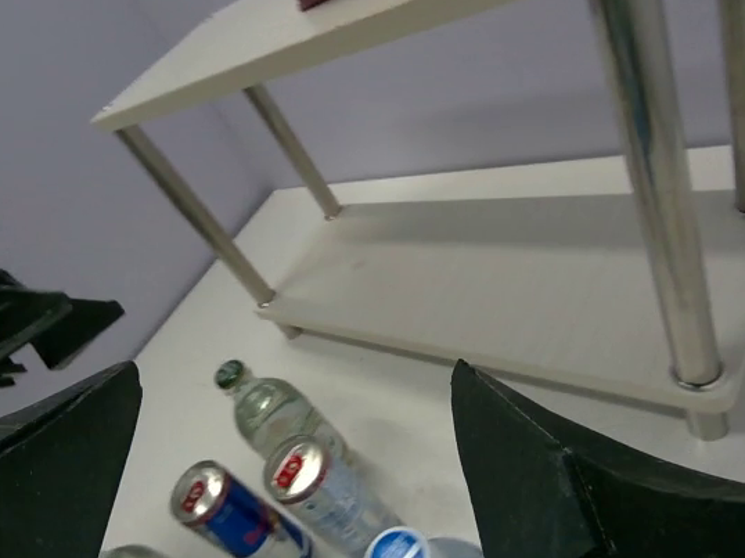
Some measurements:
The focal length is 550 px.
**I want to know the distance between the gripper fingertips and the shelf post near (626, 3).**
From the end effector fingertips to the shelf post near (626, 3) it is 19.2 centimeters.

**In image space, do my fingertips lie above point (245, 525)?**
Yes.

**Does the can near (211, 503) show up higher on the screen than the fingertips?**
No.

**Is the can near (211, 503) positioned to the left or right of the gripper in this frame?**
To bring the tool in line with the can near (211, 503), nudge it left.

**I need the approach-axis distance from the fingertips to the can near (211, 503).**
The forward distance from the fingertips along the approach axis to the can near (211, 503) is 6.4 centimeters.

